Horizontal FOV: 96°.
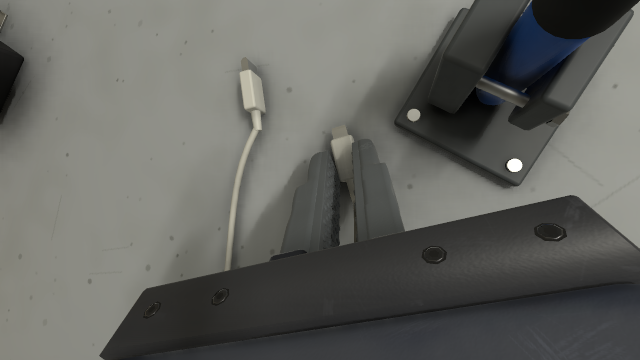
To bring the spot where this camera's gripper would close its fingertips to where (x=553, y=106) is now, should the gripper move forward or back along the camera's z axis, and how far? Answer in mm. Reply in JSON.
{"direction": "back", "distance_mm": 61}

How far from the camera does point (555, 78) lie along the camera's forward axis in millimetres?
93

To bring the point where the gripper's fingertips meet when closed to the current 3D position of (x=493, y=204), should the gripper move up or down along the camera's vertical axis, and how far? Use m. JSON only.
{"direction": "down", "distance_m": 0.023}

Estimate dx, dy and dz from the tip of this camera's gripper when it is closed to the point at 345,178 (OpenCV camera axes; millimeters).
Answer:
(0, 9, 1)

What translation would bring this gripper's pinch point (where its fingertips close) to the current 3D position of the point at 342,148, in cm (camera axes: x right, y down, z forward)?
(-0.2, -0.7, 0.2)

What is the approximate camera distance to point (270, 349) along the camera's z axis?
0.05m

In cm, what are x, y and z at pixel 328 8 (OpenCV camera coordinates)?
(0.5, -10.6, 17.9)

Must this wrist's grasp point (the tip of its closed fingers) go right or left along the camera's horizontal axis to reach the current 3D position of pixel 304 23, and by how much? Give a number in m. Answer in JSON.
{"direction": "left", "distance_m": 0.023}

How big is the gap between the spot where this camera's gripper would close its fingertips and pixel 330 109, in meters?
0.04

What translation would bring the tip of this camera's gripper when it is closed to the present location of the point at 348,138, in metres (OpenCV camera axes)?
(0.002, -0.013, 0.001)

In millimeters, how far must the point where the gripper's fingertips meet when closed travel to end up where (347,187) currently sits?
21

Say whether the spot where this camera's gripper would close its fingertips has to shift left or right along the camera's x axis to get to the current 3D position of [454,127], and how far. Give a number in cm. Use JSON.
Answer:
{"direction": "right", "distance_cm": 5.6}

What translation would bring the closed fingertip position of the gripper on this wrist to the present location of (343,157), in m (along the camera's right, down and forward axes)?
(-0.001, -0.002, 0.002)

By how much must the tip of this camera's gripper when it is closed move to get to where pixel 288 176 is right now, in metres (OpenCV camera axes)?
(-0.033, 0.008, 0.025)

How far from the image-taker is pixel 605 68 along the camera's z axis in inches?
5.55

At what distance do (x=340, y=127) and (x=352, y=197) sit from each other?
3.9 cm

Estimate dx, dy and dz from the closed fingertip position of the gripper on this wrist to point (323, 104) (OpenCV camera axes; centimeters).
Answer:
(-1.2, -3.6, 2.1)

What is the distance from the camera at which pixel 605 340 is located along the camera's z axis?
0.04 meters
